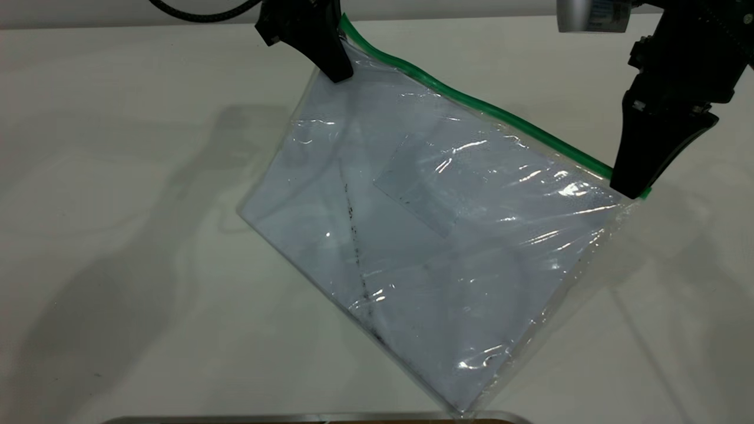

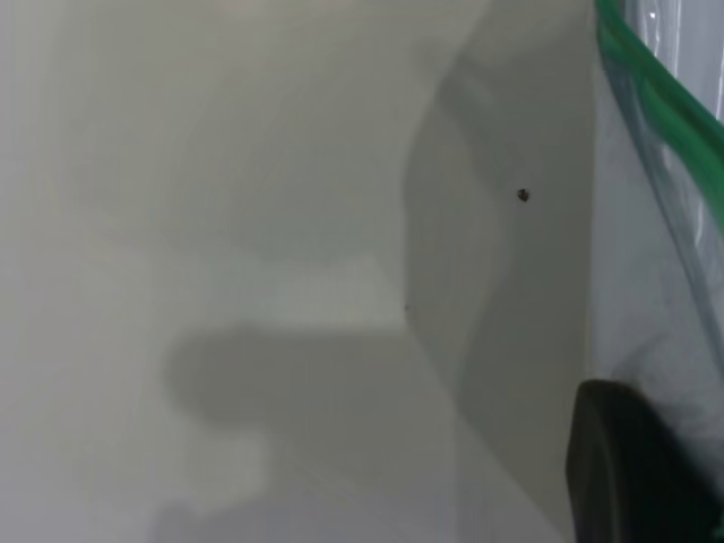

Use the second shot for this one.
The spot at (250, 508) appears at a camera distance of 23.7 cm.
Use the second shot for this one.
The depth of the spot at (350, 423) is 24.1 cm.
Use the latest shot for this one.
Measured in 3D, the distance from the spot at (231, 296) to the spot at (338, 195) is 5.3 cm.
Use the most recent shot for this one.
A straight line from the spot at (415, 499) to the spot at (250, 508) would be 5.6 cm long.
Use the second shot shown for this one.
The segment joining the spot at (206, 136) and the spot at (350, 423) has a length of 11.5 cm.
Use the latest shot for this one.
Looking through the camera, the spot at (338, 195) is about 25.3 cm away.
